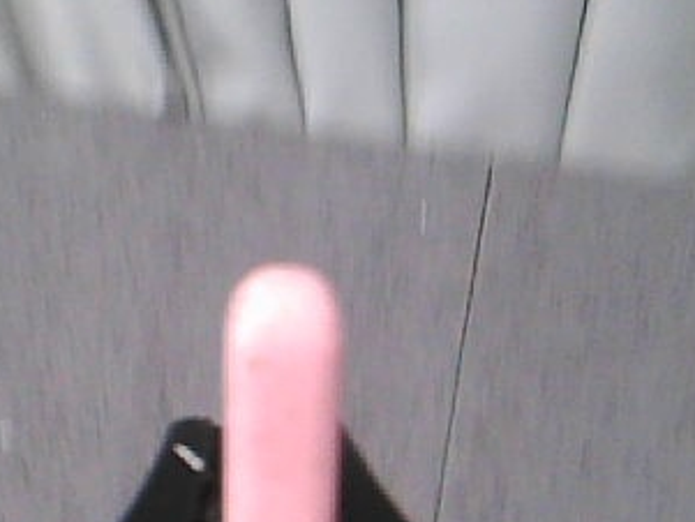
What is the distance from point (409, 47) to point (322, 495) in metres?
0.441

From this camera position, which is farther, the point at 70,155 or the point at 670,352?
the point at 70,155

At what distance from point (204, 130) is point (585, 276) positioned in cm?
19.0

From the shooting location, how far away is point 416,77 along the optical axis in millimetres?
516

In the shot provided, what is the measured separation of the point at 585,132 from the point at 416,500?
0.666 feet

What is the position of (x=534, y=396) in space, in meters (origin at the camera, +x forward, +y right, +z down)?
(0.431, 0.068, 0.049)

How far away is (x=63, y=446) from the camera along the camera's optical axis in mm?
402

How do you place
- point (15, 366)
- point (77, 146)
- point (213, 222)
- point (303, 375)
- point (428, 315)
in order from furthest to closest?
1. point (77, 146)
2. point (213, 222)
3. point (428, 315)
4. point (15, 366)
5. point (303, 375)

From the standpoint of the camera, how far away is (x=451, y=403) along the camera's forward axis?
0.427 metres

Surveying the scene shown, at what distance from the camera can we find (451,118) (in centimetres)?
52.5

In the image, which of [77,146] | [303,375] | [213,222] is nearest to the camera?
[303,375]

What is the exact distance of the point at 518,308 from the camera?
46.4 centimetres

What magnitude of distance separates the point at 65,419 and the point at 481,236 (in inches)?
7.58

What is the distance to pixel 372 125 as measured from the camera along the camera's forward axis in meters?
0.536

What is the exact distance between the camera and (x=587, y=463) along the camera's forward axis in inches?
16.14

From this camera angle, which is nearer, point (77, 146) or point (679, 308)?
point (679, 308)

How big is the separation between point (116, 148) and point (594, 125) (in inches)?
8.61

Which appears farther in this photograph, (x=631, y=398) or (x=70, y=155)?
(x=70, y=155)

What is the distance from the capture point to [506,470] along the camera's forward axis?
40.6cm

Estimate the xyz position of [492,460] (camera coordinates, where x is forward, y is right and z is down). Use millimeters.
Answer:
(408, 50, 69)

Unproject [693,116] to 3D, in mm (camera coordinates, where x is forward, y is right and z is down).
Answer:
(514, 150, -64)

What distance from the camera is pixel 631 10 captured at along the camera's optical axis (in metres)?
0.474

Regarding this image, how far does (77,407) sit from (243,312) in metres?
0.353
